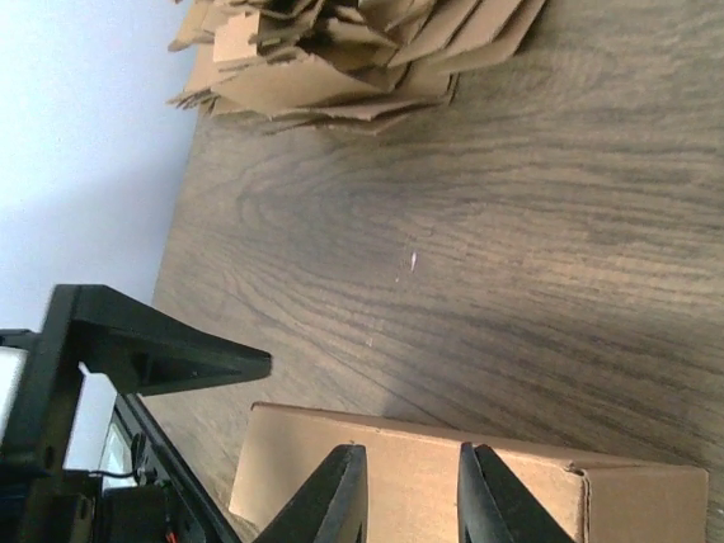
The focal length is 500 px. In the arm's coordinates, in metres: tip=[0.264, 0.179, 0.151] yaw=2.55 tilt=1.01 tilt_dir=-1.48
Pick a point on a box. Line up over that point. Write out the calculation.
Box: at (636, 513)
Going straight down, the gripper lands at: (556, 463)
Error right in the picture ≈ 0.009 m
Error up in the picture ≈ -0.015 m
Picture right, in the arm's axes = (cos(yaw), sin(yaw)) = (cos(2.55), sin(2.55)) = (-0.830, 0.558)
Picture up, in the arm's axes = (-sin(yaw), cos(yaw)) = (-0.558, -0.830)
Move = error right × picture right + error up × picture up = 0.009 × (-0.830, 0.558) + (-0.015) × (-0.558, -0.830) = (0.001, 0.017) m
Target = tip + move = (0.264, 0.179) + (0.001, 0.017) = (0.265, 0.196) m
Length of the move = √(0.001² + 0.017²) = 0.017 m
Already lined up (within 0.02 m)? 0.017 < 0.02, so yes
